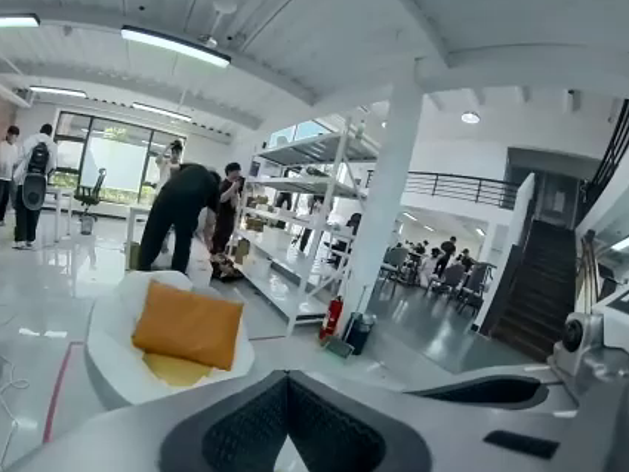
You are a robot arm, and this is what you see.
For my lab report, what is the width of the pillow located at (187,323), in centimeters? Roughly is fine. Reply in plain English.
My estimate is 35 centimetres.

How far does the camera sit from the pillow located at (187,323), in centimeters? Roughly is fine. Reply in plain English.
106 centimetres, roughly.

